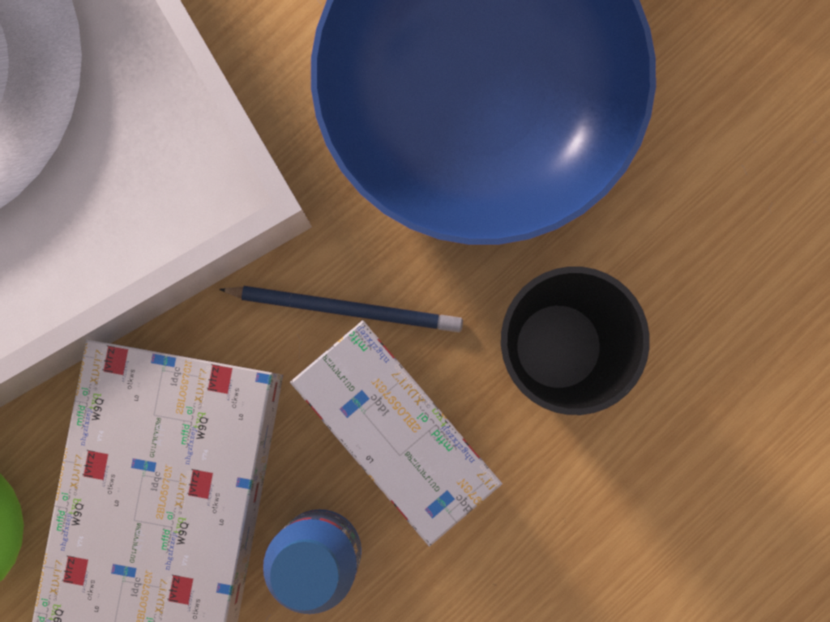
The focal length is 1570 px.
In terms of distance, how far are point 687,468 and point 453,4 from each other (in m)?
0.269

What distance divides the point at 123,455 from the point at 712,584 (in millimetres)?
304

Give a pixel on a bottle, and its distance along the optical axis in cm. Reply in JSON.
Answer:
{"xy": [313, 561], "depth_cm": 69.3}

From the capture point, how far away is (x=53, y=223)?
2.666ft

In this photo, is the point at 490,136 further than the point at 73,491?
Yes

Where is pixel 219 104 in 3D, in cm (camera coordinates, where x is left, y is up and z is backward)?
(9.2, 9.7, -74.3)

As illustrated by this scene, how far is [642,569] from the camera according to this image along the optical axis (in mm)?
806

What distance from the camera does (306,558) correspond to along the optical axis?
2.273ft

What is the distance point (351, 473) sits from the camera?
80.8 cm

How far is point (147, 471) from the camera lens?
0.745 m

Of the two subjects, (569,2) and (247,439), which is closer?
(247,439)

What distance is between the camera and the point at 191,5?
82.2 cm

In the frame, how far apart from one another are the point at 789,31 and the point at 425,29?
0.623 ft

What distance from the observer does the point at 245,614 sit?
804 mm

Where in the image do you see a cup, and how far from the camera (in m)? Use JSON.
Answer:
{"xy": [575, 340], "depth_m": 0.808}

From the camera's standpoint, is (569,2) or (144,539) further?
(569,2)

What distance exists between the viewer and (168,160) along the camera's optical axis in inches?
32.06

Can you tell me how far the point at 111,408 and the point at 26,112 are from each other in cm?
16.8

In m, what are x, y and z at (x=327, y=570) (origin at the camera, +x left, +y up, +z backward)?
(0.039, -0.114, -0.693)
